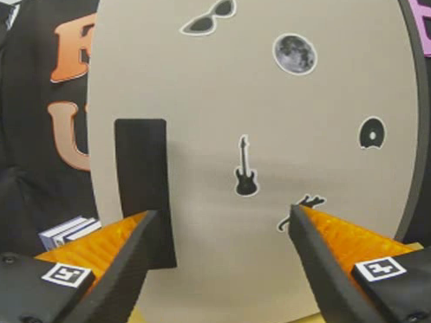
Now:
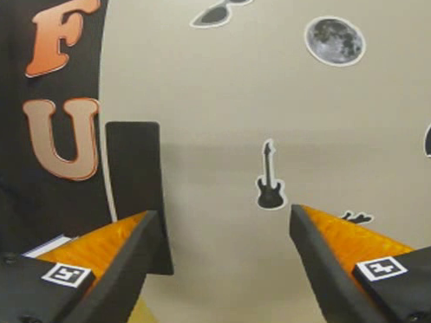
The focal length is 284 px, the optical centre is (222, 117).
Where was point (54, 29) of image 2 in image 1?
[75, 41]
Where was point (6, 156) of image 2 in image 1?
[29, 152]
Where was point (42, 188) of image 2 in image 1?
[61, 180]
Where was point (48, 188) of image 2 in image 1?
[68, 180]
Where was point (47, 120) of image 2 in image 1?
[69, 120]
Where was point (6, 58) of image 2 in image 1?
[31, 64]
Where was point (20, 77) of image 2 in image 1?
[44, 82]
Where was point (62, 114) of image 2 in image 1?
[84, 115]
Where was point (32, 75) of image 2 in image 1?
[56, 81]
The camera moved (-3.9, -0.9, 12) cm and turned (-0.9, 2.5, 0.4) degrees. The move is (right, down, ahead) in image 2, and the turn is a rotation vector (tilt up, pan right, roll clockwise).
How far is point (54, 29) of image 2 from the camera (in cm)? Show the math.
Match in image 1: (75, 41)
Lens distortion: too large to triangulate
Estimated depth ≈ 78.6 cm
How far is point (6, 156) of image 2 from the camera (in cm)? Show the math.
Match in image 1: (29, 152)
Lens distortion: too large to triangulate
Estimated depth ≈ 80.6 cm
